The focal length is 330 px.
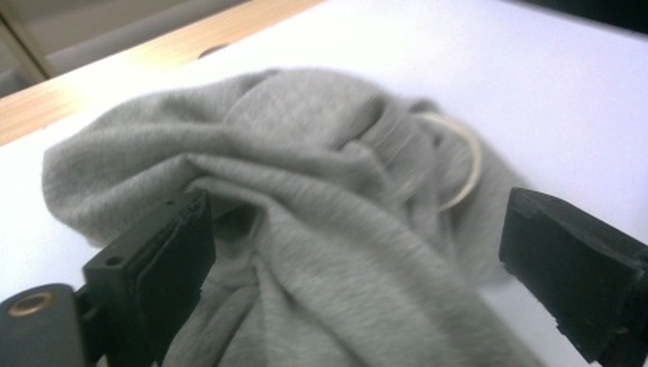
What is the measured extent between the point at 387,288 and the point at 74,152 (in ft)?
0.298

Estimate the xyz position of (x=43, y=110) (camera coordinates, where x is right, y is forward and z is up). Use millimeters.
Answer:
(-226, 265, 59)

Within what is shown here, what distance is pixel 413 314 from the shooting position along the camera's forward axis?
79mm

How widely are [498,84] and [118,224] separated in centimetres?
26.4

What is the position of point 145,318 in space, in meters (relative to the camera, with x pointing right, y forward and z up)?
(-0.033, 0.061, -0.025)

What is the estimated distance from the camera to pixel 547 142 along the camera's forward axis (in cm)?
21.3

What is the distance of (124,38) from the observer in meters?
1.250

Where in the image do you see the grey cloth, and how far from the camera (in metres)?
[321, 184], 0.080 metres

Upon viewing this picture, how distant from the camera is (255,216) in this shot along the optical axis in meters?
0.085

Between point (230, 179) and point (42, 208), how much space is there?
0.159m

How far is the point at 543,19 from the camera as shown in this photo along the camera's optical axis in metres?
0.319

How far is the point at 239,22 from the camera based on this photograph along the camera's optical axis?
0.357 m

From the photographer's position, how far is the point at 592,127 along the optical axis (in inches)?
8.73

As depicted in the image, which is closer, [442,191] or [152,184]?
[152,184]

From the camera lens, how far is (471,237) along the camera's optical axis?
14.2 centimetres

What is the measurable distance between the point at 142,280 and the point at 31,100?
12.22 inches

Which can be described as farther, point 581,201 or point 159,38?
point 159,38

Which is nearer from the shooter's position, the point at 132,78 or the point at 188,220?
the point at 188,220
